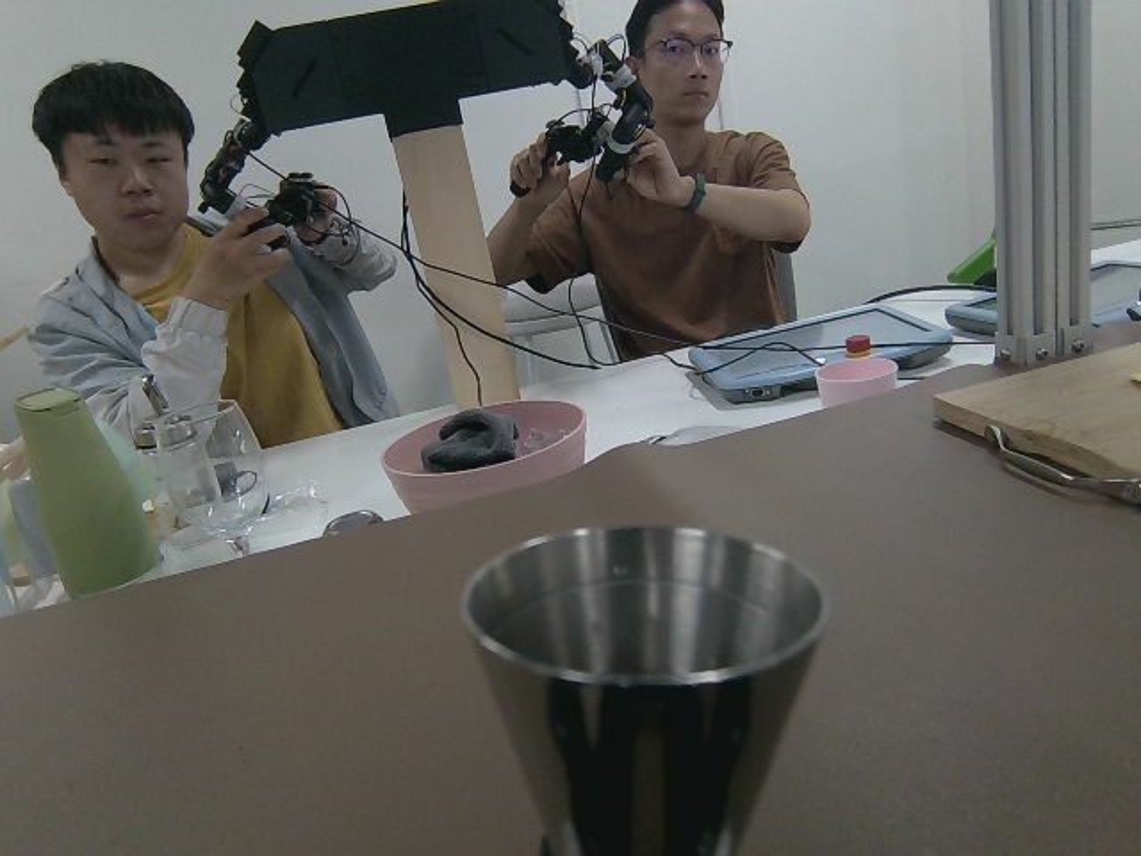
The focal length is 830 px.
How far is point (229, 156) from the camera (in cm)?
125.8
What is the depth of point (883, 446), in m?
0.564
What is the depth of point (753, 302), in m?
1.638
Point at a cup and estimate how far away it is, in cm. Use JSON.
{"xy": [632, 723], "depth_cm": 17.3}
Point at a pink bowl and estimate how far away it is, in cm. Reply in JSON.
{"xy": [560, 453], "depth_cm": 71.5}
